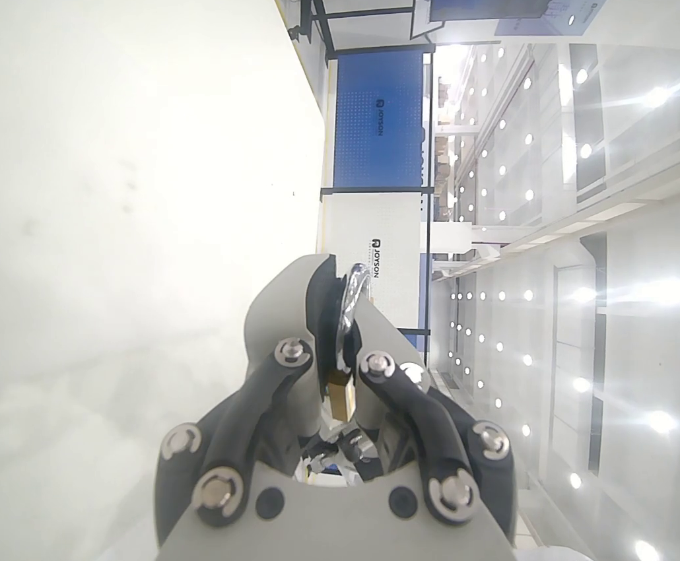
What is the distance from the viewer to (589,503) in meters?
3.735

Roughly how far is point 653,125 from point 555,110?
5.361ft

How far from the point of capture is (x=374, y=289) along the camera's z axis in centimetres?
321.4

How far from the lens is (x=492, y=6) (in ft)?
7.321

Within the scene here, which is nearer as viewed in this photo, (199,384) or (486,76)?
(199,384)

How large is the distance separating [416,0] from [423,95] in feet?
3.076

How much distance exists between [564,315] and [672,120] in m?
2.817

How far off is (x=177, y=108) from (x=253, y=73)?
0.561 ft

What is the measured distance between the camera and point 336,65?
3.361 meters

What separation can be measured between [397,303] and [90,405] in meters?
3.075

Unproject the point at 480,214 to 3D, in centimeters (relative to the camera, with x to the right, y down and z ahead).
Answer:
(301.1, -142.4, 671.0)

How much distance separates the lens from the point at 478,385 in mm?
6614

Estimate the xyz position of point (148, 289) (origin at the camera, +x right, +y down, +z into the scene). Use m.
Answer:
(-0.147, 0.007, 0.240)

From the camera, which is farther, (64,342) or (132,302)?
(132,302)

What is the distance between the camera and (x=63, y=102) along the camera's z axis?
0.166 metres

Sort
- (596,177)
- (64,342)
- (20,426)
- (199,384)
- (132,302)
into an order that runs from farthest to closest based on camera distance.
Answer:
(596,177), (199,384), (132,302), (64,342), (20,426)

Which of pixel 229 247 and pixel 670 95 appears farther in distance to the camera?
pixel 670 95

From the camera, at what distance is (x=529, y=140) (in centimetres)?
514.1

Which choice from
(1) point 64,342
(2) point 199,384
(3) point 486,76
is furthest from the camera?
(3) point 486,76

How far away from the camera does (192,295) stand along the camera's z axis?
0.296 metres

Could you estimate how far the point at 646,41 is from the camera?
277.4 centimetres

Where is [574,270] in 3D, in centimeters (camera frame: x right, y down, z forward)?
(356.4, -15.7, 463.1)

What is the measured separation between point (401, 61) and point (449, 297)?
5442 millimetres
